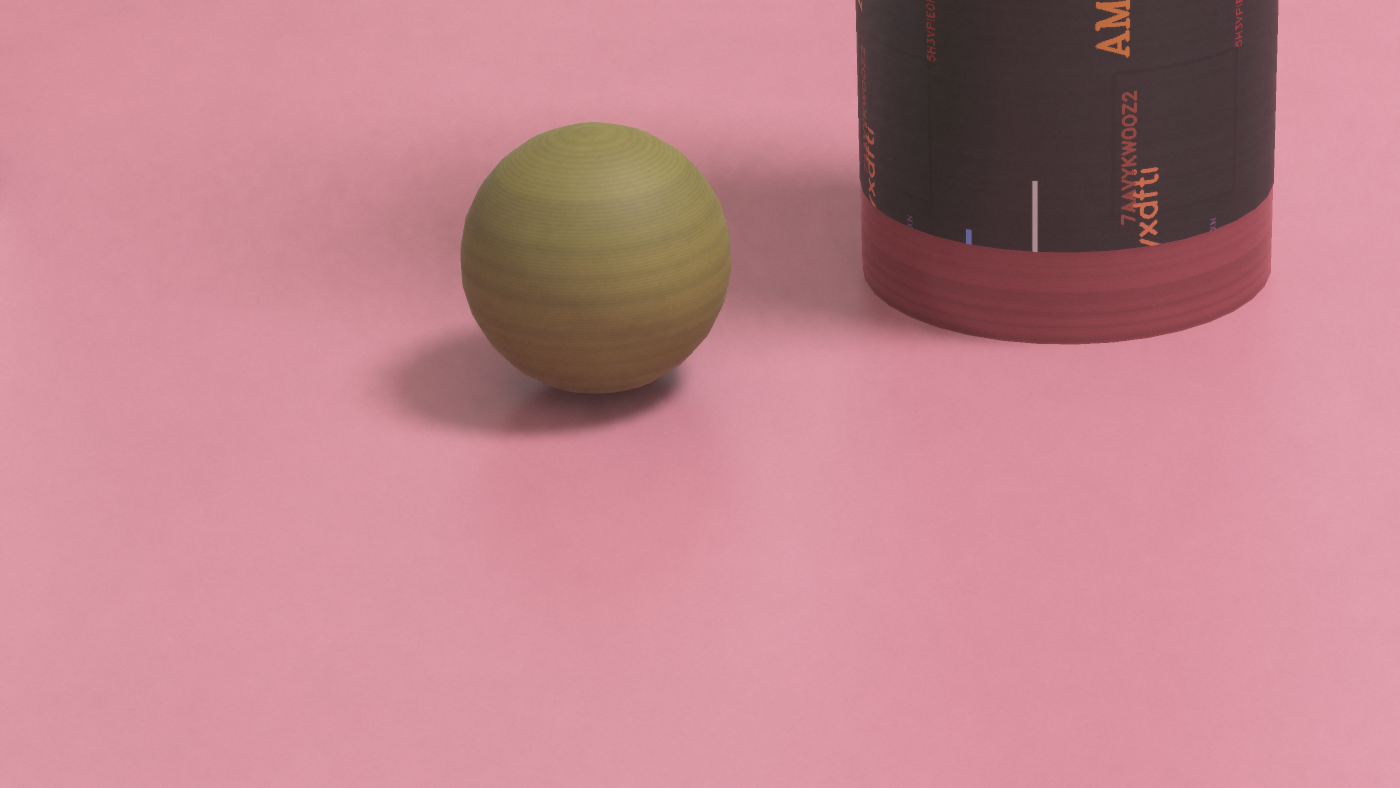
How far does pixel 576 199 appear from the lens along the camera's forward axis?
1.713ft

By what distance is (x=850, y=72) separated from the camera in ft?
2.200

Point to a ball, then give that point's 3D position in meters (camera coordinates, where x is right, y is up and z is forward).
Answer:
(595, 257), at (-0.015, 0.019, 0.521)

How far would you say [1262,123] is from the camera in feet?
1.830

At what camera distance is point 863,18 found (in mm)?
559

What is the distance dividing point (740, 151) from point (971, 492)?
0.141 m

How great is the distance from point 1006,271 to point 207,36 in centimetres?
21.3

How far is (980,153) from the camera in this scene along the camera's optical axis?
1.791ft

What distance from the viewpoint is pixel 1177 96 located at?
541mm

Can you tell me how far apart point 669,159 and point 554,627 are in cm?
8.5

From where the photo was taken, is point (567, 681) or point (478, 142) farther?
point (478, 142)

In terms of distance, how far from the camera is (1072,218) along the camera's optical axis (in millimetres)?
546

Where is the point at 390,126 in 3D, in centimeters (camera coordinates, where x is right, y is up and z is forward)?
(-5.5, 4.8, 65.4)

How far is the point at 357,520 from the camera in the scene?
0.509 meters

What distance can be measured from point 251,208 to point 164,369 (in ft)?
0.219

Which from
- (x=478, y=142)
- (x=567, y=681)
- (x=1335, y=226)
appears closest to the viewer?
(x=567, y=681)

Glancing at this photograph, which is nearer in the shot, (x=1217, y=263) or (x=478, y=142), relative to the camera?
(x=1217, y=263)

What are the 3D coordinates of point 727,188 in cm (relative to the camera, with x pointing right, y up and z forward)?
(0.5, 3.5, 62.0)
